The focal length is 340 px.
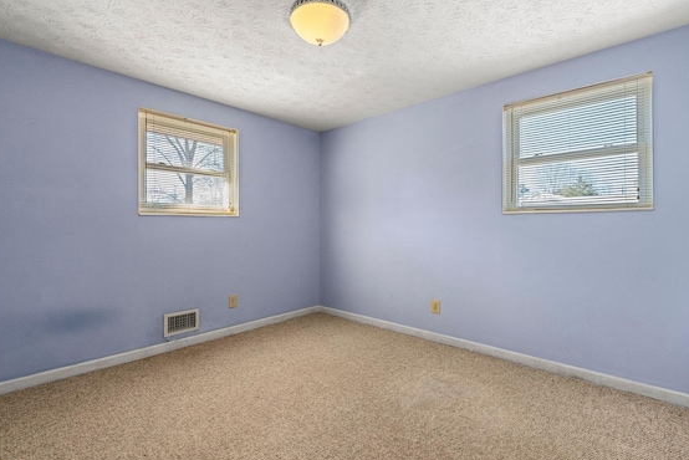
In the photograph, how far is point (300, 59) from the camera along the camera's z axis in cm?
254

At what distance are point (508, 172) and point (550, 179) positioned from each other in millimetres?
331

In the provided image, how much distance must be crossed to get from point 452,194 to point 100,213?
3.04 meters

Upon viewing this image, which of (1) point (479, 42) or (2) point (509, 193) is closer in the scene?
(1) point (479, 42)

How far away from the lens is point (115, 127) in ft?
9.13

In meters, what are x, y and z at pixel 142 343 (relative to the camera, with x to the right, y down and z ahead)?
(-1.74, 0.98, 2.95)

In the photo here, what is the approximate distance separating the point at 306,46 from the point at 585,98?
82.0 inches

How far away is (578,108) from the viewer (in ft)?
8.37

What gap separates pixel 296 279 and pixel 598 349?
3.02 metres

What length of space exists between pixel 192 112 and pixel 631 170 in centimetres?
363

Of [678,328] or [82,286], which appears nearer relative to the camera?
[678,328]

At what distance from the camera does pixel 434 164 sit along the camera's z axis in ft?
11.1

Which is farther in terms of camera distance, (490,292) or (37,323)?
(490,292)

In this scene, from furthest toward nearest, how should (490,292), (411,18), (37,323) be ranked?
(490,292), (37,323), (411,18)

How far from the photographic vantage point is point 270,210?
3952mm

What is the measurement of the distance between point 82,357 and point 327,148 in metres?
3.25

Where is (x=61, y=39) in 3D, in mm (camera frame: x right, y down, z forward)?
(-1906, -1288, 2262)

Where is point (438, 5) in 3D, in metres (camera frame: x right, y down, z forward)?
(0.54, -1.28, 1.92)

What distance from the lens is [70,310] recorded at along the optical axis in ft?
8.38

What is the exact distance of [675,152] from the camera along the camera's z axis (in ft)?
7.07

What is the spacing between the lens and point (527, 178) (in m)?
2.82

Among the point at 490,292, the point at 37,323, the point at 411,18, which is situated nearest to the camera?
the point at 411,18

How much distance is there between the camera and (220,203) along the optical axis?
3549mm
